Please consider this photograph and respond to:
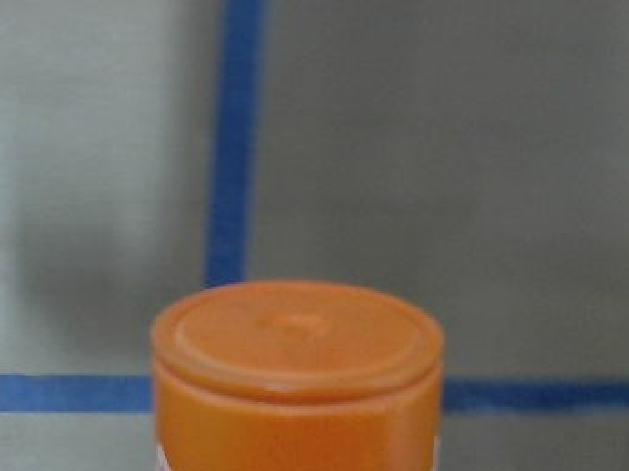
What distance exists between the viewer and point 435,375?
0.404ft

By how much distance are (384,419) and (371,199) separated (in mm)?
98

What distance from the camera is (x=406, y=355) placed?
12.3 centimetres

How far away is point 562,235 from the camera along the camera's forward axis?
0.709 ft

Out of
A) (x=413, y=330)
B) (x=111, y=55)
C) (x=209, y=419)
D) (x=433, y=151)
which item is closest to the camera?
(x=209, y=419)

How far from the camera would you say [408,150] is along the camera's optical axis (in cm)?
20.3

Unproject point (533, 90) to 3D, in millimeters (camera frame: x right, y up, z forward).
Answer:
(51, 34, 206)

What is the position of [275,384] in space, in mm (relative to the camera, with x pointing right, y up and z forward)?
(-5, -19, 109)

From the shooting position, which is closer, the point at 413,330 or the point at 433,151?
the point at 413,330

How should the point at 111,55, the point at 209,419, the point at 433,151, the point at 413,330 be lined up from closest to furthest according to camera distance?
1. the point at 209,419
2. the point at 413,330
3. the point at 111,55
4. the point at 433,151

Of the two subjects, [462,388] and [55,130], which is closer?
[55,130]

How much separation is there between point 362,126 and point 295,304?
0.07m

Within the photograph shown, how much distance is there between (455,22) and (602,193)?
57 mm

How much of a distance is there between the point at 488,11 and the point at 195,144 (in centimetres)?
7.4

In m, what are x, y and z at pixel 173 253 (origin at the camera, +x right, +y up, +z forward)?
(-0.033, -0.004, 0.197)

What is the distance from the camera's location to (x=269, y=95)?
193 millimetres

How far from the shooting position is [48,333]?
19.5 centimetres

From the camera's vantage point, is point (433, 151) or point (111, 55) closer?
point (111, 55)

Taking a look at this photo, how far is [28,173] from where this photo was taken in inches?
7.31

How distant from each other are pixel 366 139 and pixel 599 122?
0.187ft

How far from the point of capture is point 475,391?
0.22m

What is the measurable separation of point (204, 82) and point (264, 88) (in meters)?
0.01

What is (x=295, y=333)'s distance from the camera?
12.7 centimetres
